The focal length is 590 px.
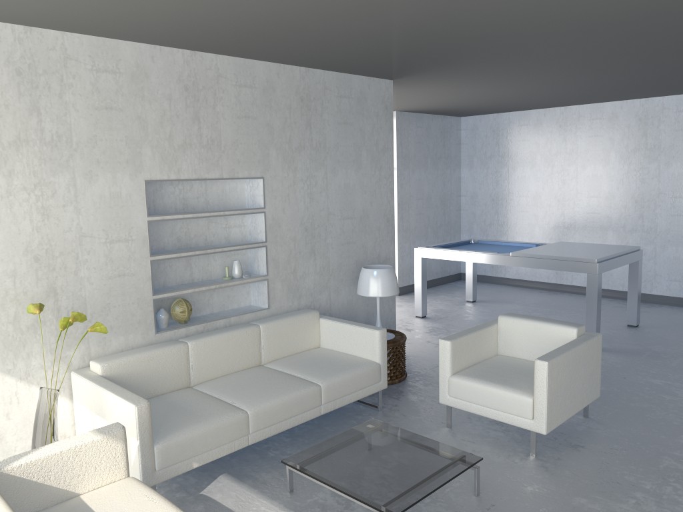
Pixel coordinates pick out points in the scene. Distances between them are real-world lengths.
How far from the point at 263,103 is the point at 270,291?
1389 mm

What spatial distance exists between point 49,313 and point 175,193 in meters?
1.17

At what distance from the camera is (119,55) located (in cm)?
351

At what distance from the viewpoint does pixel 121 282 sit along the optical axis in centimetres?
362

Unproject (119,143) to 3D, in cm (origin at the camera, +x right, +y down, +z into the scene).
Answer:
(-133, -67, 355)

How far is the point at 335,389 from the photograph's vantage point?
3821 millimetres

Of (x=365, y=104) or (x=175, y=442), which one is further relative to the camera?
(x=365, y=104)

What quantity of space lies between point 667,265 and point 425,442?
530 cm

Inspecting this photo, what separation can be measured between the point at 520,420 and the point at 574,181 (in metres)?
5.18

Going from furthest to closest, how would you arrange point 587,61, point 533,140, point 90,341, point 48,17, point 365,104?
point 533,140
point 365,104
point 587,61
point 90,341
point 48,17

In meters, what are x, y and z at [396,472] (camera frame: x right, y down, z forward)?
(0.28, 1.08, 2.96)

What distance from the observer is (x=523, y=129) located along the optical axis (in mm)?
8268

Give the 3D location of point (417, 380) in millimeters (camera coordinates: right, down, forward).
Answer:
(617, 1014, 4821)

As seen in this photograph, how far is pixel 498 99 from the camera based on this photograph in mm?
6891

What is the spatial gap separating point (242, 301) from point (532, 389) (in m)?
2.21

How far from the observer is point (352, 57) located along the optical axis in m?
4.19

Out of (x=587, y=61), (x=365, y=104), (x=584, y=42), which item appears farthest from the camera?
(x=365, y=104)

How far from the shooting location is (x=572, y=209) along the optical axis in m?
7.90

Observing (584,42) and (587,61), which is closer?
(584,42)

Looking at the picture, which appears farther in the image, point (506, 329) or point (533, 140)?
point (533, 140)

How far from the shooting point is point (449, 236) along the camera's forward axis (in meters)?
8.96

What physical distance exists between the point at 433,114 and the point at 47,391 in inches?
264

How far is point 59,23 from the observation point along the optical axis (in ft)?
10.2
